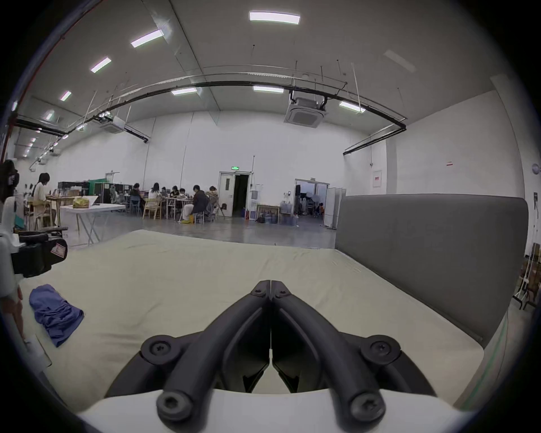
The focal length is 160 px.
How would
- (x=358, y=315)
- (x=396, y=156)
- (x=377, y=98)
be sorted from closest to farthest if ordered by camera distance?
(x=358, y=315) → (x=377, y=98) → (x=396, y=156)

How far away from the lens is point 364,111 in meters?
5.281

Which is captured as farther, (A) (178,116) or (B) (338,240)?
(A) (178,116)

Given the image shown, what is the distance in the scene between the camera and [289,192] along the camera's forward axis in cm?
741.7

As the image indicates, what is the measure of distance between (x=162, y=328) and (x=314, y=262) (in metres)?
0.939

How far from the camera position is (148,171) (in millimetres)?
6601

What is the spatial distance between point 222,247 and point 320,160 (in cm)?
746.6

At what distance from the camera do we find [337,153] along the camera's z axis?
737.1 centimetres

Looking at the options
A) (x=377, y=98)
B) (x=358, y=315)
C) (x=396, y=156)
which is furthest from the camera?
(x=396, y=156)

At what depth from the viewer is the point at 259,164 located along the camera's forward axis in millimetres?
7179

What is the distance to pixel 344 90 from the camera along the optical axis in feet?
10.394

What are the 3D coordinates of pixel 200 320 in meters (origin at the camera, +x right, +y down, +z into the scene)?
(-0.215, 0.320, 0.400)

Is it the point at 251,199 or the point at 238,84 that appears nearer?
the point at 238,84

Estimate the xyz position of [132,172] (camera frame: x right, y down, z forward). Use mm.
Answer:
(-7647, -2458, 6462)

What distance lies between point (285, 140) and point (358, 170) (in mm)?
4181

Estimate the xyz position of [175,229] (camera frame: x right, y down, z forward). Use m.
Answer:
(-2.470, 0.327, 3.728)

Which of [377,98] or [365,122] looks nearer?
[377,98]

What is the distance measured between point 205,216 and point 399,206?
5960 millimetres

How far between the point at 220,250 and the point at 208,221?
15.955 ft

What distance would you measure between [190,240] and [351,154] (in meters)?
8.668

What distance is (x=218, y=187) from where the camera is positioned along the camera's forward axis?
7160mm

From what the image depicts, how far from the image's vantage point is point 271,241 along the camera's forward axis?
12.583ft

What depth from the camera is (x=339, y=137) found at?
726.0cm
